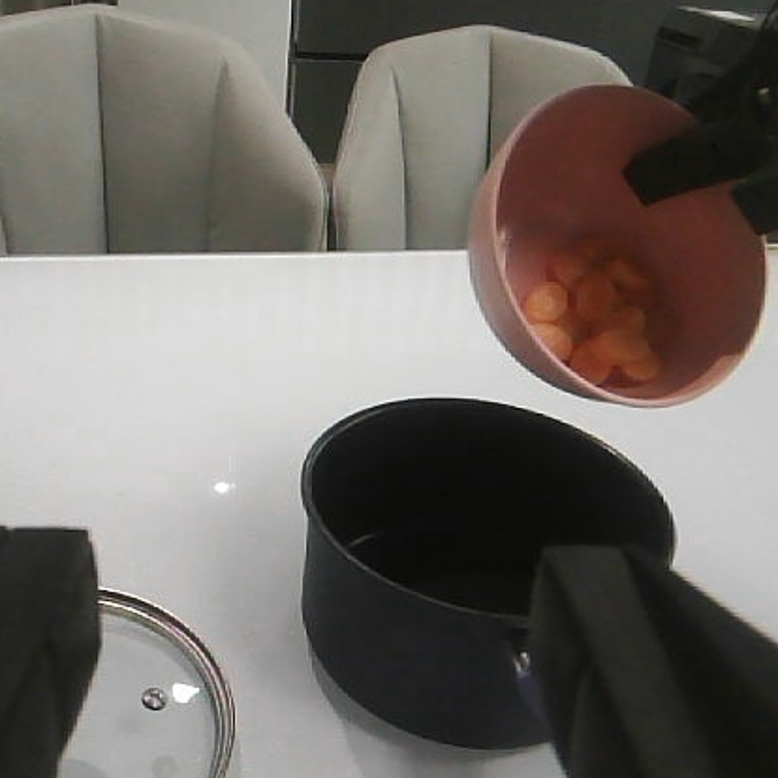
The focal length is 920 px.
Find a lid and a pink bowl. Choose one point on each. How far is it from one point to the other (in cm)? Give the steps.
Lid: at (149, 754), depth ≈ 39.7 cm
Pink bowl: at (553, 192), depth ≈ 40.7 cm
Offset in the image plane ≈ 30.0 cm
Depth offset = 40.7 − 39.7 = 1.0 cm
Distance = √(offset in the image plane² + depth offset²) = √(30.0² + 1.0²) = 30.0 cm
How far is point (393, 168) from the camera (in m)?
1.156
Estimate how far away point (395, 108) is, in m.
1.156
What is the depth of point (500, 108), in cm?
121.8
